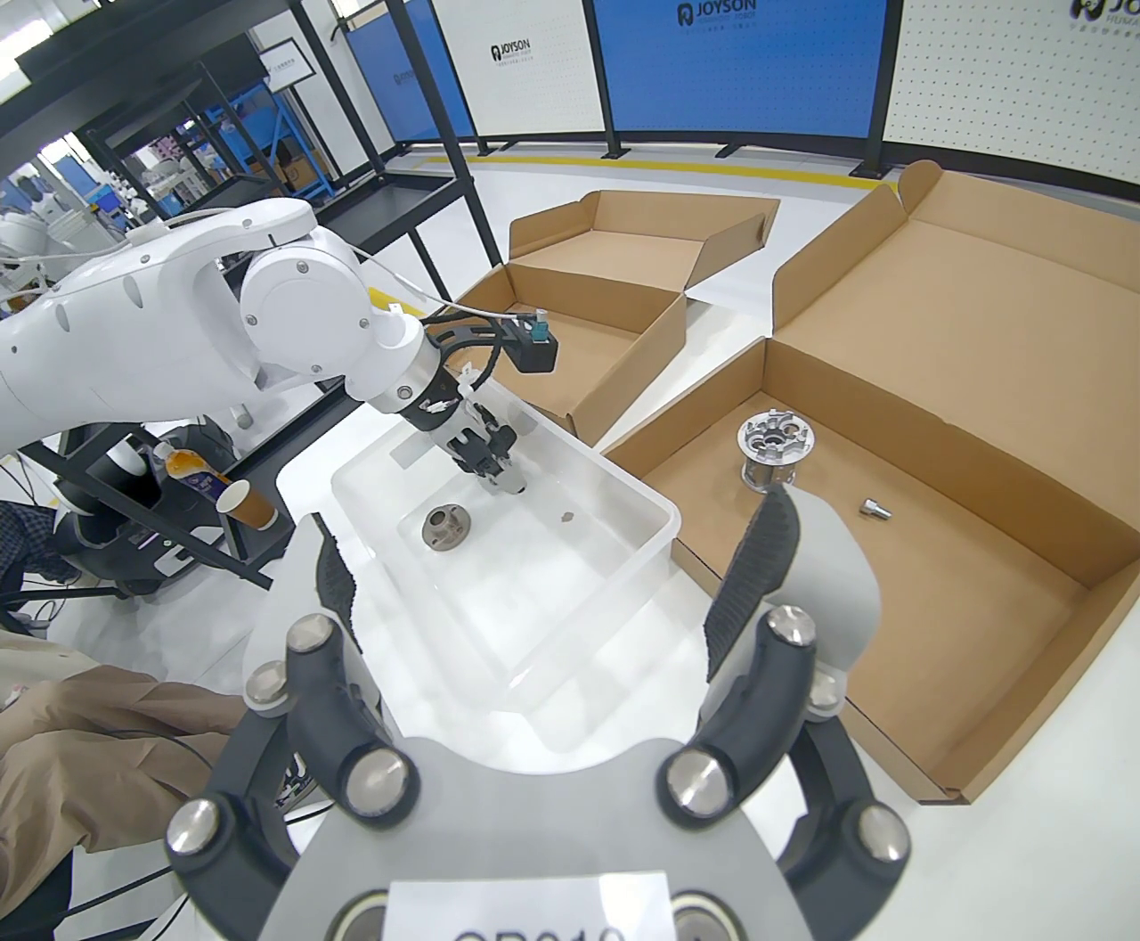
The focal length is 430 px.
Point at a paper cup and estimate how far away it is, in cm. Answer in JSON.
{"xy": [239, 501], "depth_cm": 83.4}
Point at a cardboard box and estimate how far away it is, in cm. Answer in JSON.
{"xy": [611, 263], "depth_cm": 59.2}
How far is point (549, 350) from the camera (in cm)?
37.4
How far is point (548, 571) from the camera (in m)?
0.404
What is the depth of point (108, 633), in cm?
143.0
